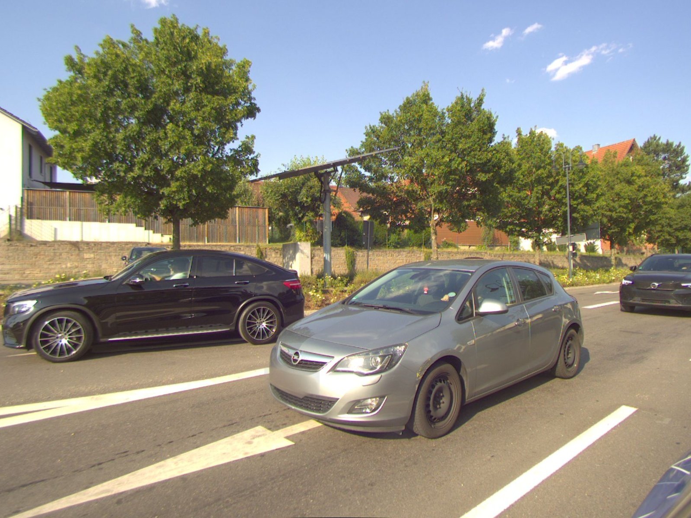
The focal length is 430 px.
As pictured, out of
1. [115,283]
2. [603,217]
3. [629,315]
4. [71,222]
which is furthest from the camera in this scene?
[603,217]

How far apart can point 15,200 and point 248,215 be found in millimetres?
14012

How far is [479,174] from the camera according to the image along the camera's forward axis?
15.8m

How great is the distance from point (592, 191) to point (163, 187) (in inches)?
873

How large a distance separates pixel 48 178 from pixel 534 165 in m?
35.2

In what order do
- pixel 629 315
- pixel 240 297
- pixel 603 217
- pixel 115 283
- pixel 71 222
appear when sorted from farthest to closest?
1. pixel 603 217
2. pixel 71 222
3. pixel 629 315
4. pixel 240 297
5. pixel 115 283

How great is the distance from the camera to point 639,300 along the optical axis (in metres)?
11.4

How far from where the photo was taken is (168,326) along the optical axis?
670cm

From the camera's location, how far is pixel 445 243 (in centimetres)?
3779

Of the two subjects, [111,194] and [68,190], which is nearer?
[111,194]

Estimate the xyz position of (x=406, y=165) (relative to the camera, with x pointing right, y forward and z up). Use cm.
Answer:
(243, 1712, 360)

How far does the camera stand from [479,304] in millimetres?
4163

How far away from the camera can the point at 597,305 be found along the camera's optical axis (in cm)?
1302

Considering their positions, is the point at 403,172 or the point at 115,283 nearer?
the point at 115,283

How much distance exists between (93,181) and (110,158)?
1.01 meters

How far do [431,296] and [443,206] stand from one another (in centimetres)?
1126

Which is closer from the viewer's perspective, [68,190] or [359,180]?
[359,180]

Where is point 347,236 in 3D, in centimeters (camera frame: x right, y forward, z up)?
(12, 3150, 159)

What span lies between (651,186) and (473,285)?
1223 inches

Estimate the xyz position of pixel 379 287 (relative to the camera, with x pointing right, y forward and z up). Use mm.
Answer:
(402, 5135, -324)

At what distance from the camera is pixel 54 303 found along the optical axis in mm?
5883

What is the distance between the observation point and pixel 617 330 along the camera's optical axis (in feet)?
28.3

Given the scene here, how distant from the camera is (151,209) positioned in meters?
13.3
